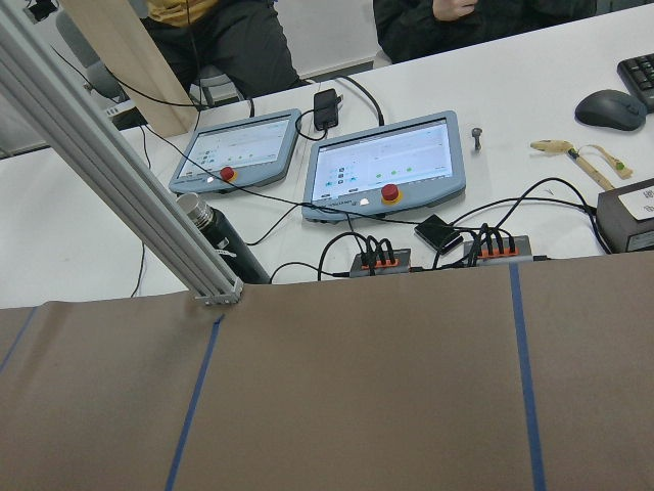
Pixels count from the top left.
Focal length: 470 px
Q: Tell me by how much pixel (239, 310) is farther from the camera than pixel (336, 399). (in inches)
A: 5.1
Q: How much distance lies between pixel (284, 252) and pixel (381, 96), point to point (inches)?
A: 17.7
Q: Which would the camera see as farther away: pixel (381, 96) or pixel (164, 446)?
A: pixel (381, 96)
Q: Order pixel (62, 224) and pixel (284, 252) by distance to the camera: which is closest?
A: pixel (284, 252)
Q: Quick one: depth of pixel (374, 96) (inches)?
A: 42.5
